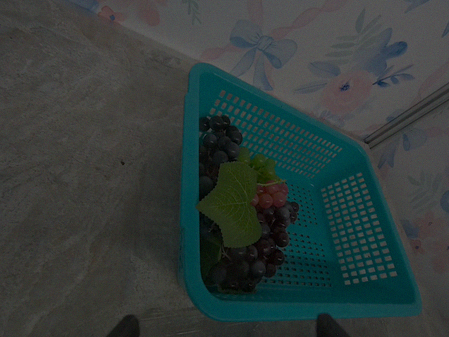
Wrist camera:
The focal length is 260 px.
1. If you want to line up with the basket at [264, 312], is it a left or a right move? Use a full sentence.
Compared with the jaws, the basket at [264, 312] is off to the right.
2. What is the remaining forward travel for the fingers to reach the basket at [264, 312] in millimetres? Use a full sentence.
The fingertips would come level with the basket at [264, 312] after a forward move of 75 mm.
